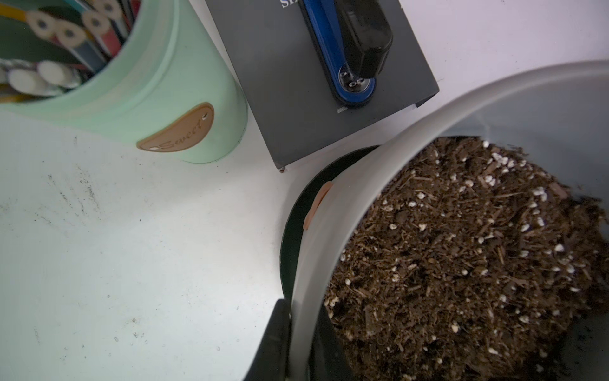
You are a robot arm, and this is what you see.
Input: How would you describe where the mint-green pencil cup is, relative to the fingers, on all three gripper axes?
Output: 7.5 cm to the left / 7.5 cm up / 6.2 cm forward
Input: Please state the horizontal and vertical adjustment that aligns the gripper's axis with the dark-grey box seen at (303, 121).
Output: 0.2 cm to the right / 5.1 cm up
Input: how far ahead along the gripper direction is the dark-grey box
Output: approx. 14.2 cm
